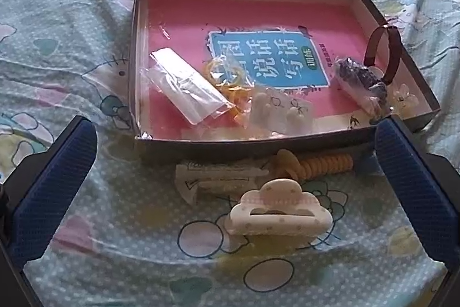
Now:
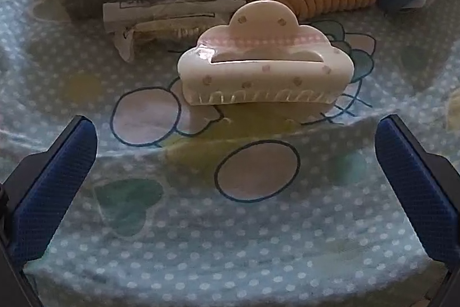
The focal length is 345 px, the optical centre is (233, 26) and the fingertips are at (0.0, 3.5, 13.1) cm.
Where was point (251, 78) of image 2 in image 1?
[272, 225]
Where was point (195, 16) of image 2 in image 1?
[237, 179]
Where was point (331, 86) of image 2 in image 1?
[317, 229]
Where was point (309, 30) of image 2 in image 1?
[307, 195]
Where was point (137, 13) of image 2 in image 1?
[199, 174]
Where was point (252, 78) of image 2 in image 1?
[273, 224]
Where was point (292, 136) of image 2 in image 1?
[290, 256]
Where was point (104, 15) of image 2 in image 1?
[176, 173]
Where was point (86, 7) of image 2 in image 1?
[157, 160]
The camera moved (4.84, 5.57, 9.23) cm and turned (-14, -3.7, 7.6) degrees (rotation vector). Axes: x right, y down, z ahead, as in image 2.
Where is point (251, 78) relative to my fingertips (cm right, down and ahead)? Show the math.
In image 1: (272, 225)
Lens distortion: too large to triangulate
Depth by eye ≈ 14.0 cm
Right of the camera = (x - centre x) · depth / focal length = (251 - 233) · 14.0 / 345 = 0.7 cm
Down from the camera = (y - centre y) · depth / focal length = (78 - 26) · 14.0 / 345 = 2.1 cm
From the fingertips = (right, down, depth) - fingertips = (0.7, 2.1, 14.0) - (0.0, 3.5, 13.1) = (0.7, -1.4, 0.9) cm
Between the fingers? maybe
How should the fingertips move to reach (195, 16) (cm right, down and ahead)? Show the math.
In image 1: (237, 179)
Lens distortion: large, but it mostly cancels out here
With the camera's turn undone = (237, 179) rotated by (14, 3.7, -7.6) degrees = (272, 84)
Parallax in x = 272 - 195 = 77 px
Pixels from centre = 272 - 233 = 39 px
Depth = (focal length · move right - pixels from centre · move ahead) / parallax = (345 · 4.84 - 39 · 9.23) / 77 = (1669.8 - 359.97) / 77 = 1309.83 / 77 = 17.0 cm
Right of the camera = (x - centre x) · depth / focal length = (195 - 233) · 17.0 / 345 = -1.9 cm
Down from the camera = (y - centre y) · depth / focal length = (16 - 26) · 17.0 / 345 = -0.5 cm
From the fingertips = (right, down, depth) - fingertips = (-1.9, -0.5, 17.0) - (0.0, 3.5, 13.1) = (-1.9, -4.0, 3.9) cm
Between the fingers? no
